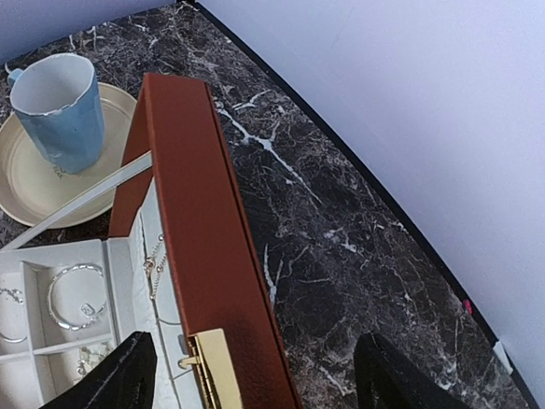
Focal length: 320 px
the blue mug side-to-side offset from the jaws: left: 210 mm
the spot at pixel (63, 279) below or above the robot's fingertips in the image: above
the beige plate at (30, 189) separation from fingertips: 324 mm
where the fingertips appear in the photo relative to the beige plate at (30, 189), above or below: below
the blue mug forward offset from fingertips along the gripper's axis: 231 mm
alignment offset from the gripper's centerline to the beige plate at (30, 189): left: 250 mm, down: 42 mm
